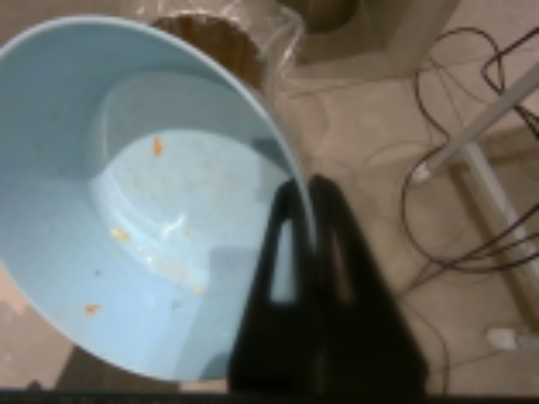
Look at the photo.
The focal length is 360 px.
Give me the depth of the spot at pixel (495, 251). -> 0.708 m.
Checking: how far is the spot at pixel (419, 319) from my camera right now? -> 0.666 m.
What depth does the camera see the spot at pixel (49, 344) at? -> 0.631 m.
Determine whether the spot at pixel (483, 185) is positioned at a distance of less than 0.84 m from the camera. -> Yes.
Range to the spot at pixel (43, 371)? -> 0.620 m.
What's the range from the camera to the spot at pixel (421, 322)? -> 0.665 m.
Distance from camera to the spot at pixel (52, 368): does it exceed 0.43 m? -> Yes.
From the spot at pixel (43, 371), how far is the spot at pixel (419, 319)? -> 0.669 m.
